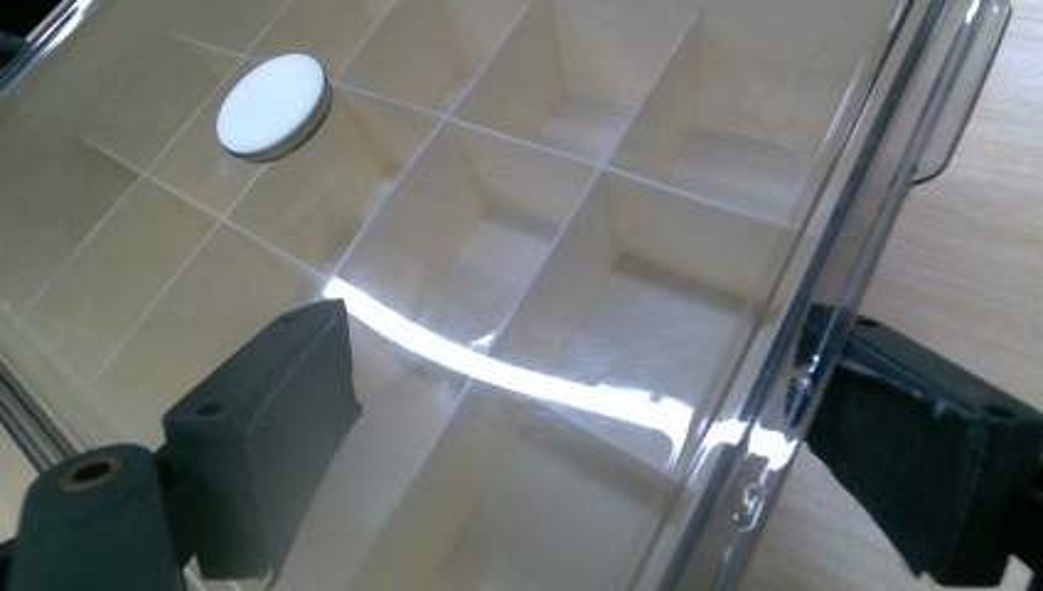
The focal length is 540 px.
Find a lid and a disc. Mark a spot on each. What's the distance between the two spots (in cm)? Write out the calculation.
Lid: pixel (554, 185), depth ≈ 16.9 cm
Disc: pixel (271, 104), depth ≈ 14.5 cm
Offset in the image plane ≈ 8.0 cm
Depth offset = 16.9 - 14.5 = 2.4 cm
Distance = √(offset in the image plane² + depth offset²) = √(8.0² + 2.4²) = 8.4 cm
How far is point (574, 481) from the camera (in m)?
0.161
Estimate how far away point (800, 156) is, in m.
0.182
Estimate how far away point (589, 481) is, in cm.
16.0
